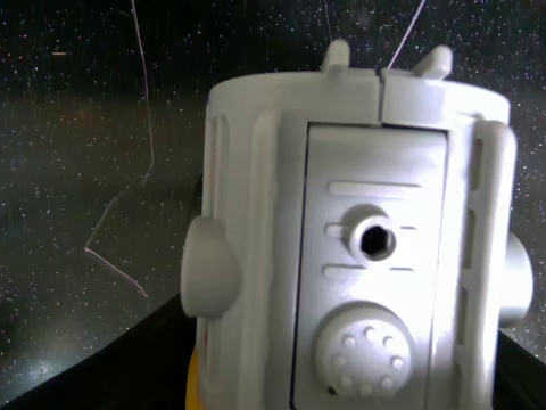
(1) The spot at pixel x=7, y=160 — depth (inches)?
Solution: 4 inches
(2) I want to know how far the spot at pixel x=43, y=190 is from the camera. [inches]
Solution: 4 inches
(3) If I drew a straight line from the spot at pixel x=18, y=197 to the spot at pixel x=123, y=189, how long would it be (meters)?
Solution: 0.03 meters
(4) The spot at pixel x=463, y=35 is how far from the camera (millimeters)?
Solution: 109 millimeters
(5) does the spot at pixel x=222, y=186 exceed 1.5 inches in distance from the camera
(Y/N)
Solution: Y
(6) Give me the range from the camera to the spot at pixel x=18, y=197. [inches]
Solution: 4 inches
